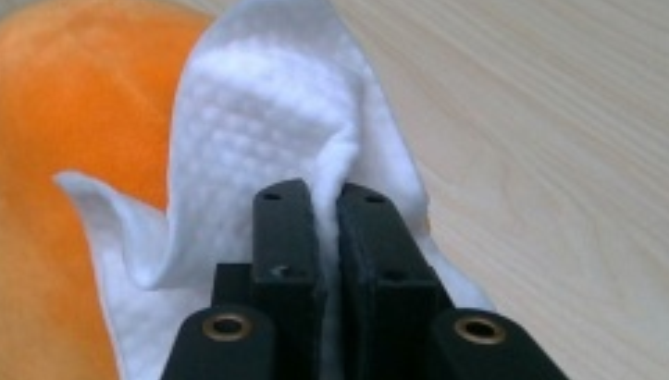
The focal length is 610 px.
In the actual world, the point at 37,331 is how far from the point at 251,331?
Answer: 2.9in
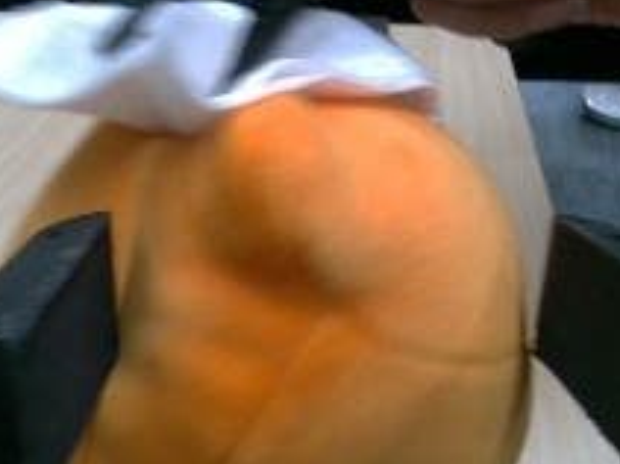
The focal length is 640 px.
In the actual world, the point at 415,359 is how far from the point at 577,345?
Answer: 0.9in
